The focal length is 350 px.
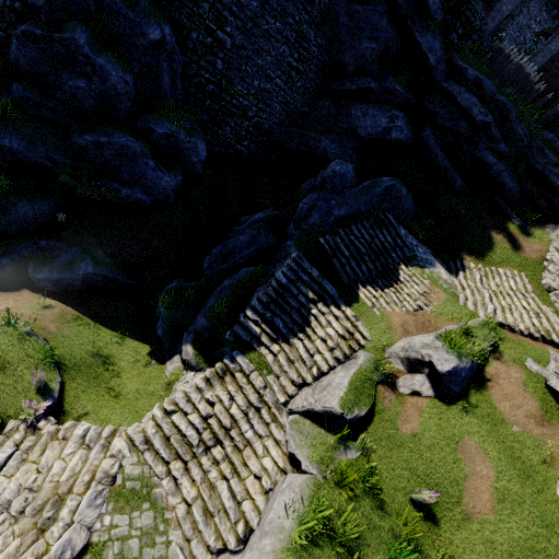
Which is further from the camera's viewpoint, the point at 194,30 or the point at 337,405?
the point at 194,30

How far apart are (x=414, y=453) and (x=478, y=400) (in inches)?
115

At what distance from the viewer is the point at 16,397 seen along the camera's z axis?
29.3 ft

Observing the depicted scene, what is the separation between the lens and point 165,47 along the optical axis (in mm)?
14331

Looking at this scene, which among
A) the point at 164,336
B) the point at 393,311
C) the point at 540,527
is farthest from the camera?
the point at 393,311

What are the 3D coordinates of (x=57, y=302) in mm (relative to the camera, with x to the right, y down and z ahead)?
(-8212, 848, 12827)

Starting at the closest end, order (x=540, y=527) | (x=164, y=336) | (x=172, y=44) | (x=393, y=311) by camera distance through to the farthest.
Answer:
(x=540, y=527) < (x=164, y=336) < (x=393, y=311) < (x=172, y=44)

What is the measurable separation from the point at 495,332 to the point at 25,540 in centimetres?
1373

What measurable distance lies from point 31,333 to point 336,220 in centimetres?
1177

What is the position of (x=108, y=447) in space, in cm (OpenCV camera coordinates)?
(-415, 410, 844)

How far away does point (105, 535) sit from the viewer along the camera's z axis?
716 centimetres

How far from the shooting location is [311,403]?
977 centimetres

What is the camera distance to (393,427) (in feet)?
33.1

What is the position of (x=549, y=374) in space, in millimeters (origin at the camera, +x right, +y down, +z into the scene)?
(8586, 3023, 11234)

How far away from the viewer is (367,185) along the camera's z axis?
15.8 m

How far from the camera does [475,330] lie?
39.3 ft

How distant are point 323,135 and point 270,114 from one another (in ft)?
10.1

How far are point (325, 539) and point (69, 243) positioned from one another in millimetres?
13456

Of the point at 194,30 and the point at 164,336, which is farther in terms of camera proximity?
the point at 194,30

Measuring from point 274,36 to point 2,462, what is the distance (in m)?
18.7

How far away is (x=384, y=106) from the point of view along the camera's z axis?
1729cm

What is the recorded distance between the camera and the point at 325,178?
15723 millimetres

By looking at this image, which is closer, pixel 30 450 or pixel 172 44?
pixel 30 450
